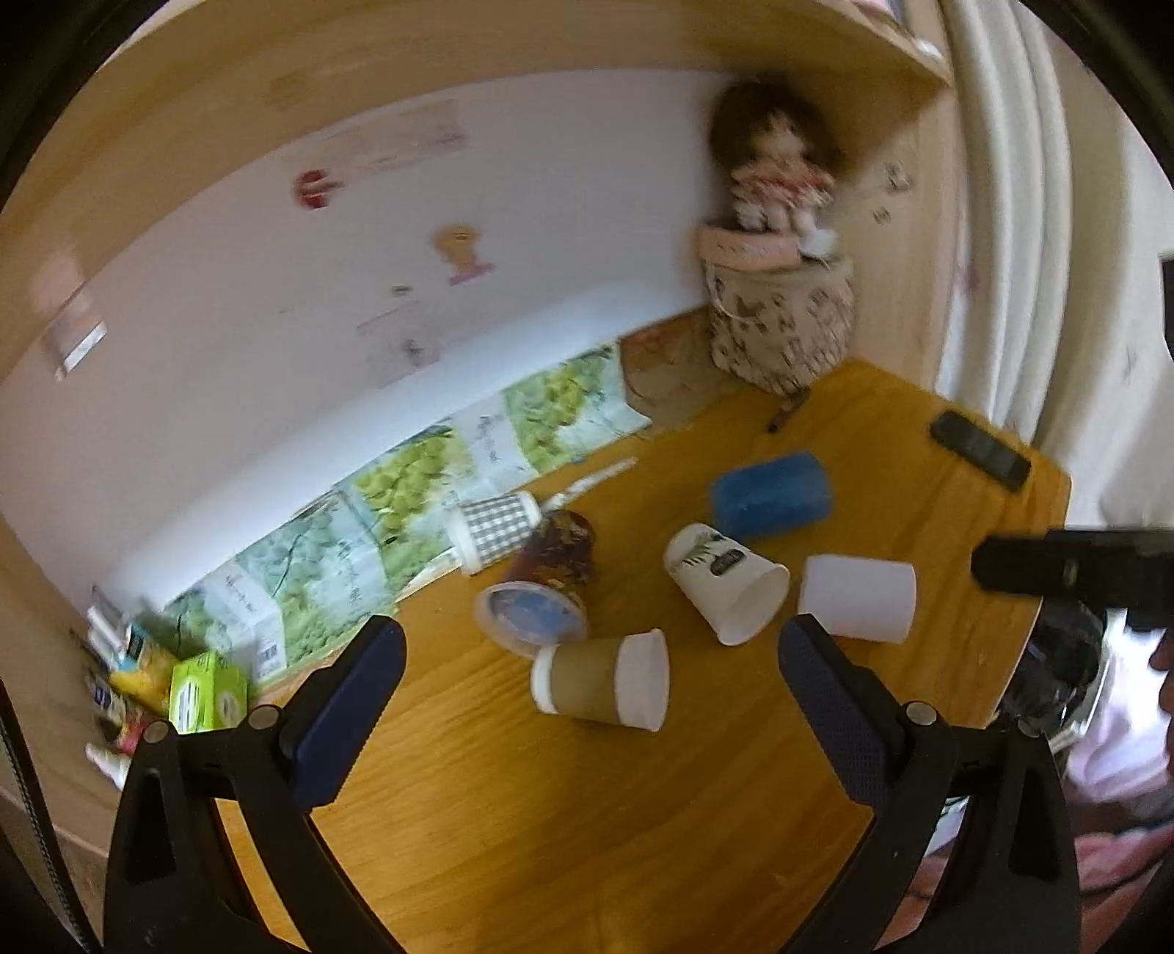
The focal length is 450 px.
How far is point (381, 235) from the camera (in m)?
0.33
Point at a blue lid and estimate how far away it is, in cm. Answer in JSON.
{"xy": [541, 594], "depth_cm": 30.9}
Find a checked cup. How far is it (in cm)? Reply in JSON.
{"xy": [492, 524], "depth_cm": 40.2}
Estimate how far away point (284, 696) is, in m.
0.35
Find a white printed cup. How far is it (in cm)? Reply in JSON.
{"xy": [723, 579], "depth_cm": 30.3}
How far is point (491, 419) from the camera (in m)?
0.49
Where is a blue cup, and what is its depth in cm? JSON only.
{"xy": [772, 494], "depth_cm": 36.6}
